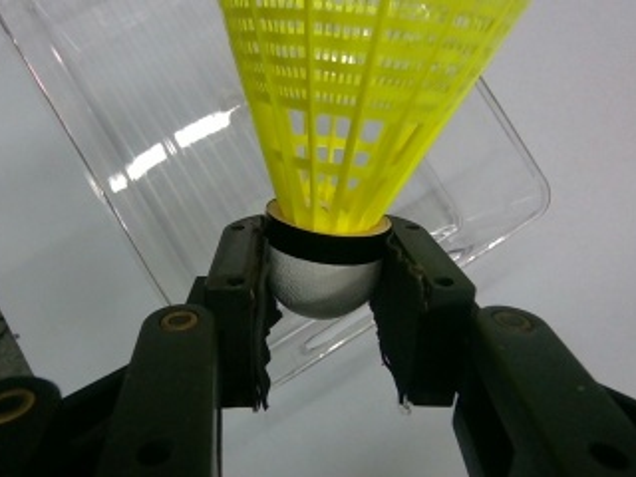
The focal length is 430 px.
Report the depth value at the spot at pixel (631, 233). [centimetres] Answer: ~27.5 centimeters.
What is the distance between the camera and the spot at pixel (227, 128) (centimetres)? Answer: ~24.4 centimeters.
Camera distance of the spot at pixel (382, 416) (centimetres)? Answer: ~24.4 centimeters.
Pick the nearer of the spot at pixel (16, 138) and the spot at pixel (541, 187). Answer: The spot at pixel (16, 138).
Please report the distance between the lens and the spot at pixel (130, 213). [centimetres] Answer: ~23.2 centimeters.
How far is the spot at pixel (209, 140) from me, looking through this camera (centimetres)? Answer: ~24.2 centimeters.
